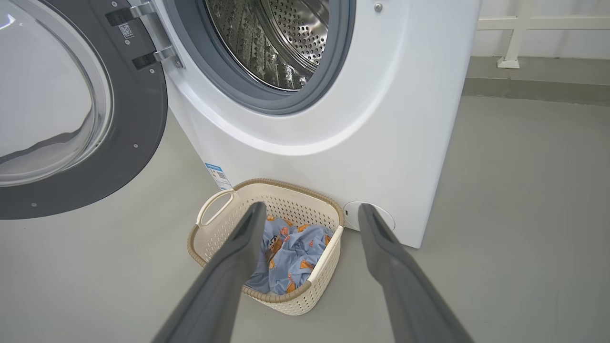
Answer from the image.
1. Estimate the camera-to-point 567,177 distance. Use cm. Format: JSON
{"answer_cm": 53.7}
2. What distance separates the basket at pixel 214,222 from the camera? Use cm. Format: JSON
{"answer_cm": 50.1}
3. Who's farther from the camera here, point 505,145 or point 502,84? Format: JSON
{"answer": "point 502,84"}
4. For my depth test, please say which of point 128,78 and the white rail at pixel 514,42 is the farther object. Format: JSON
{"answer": "white rail at pixel 514,42"}
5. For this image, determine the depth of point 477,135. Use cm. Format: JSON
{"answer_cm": 71.9}
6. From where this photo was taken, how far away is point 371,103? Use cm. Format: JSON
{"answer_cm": 31.2}
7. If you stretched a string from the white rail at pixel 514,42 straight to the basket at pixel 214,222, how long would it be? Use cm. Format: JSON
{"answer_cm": 111.9}
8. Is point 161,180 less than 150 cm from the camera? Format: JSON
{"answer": true}
